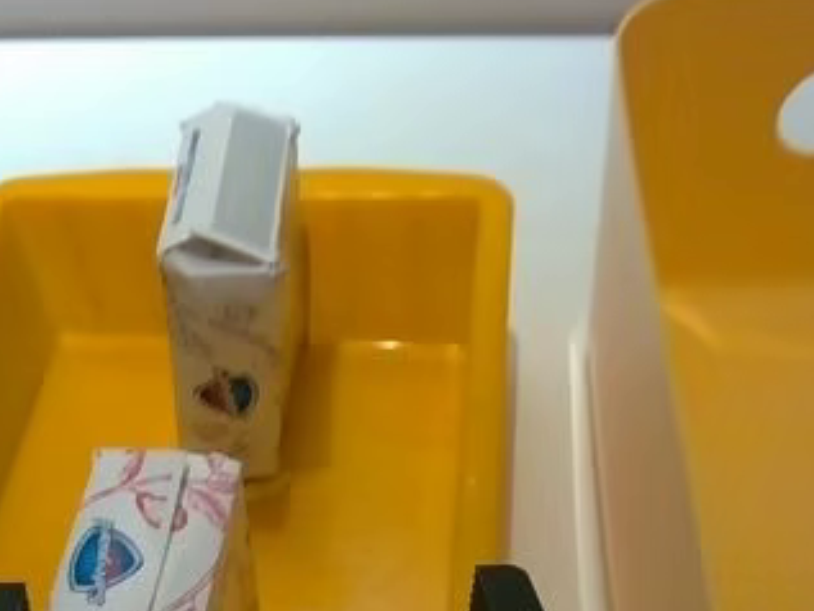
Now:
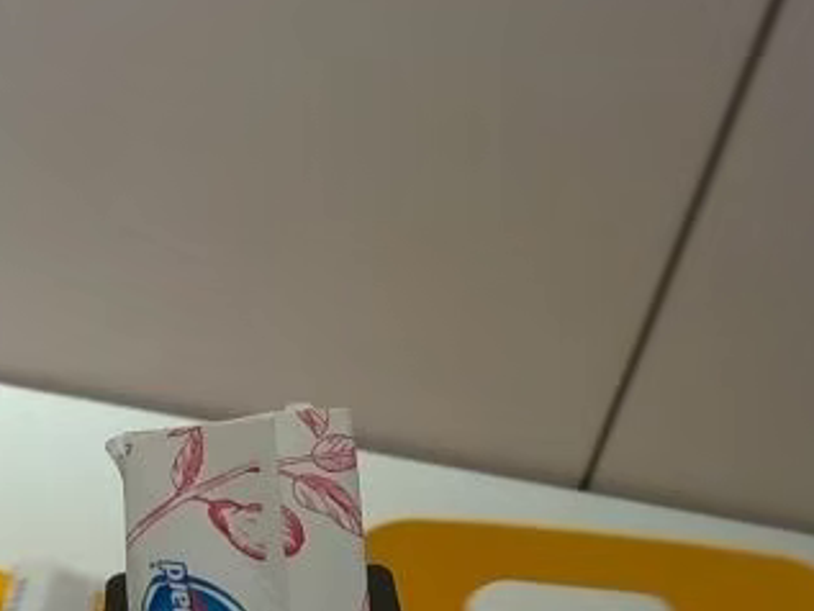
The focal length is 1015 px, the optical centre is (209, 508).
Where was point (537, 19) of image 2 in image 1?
out of view
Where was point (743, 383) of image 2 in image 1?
out of view
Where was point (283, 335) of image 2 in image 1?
out of view
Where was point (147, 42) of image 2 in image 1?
out of view
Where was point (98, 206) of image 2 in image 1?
out of view
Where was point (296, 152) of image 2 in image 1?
out of view
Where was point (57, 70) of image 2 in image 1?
out of view
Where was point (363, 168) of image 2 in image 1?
out of view
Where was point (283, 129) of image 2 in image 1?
out of view
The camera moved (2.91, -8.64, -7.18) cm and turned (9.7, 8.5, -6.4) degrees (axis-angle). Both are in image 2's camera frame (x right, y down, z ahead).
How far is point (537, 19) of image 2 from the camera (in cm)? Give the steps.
In image 1: out of view, so can't triangulate
Depth ≈ 42.3 cm
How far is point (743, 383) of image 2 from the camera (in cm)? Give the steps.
In image 1: out of view, so can't triangulate
Depth ≈ 52.1 cm
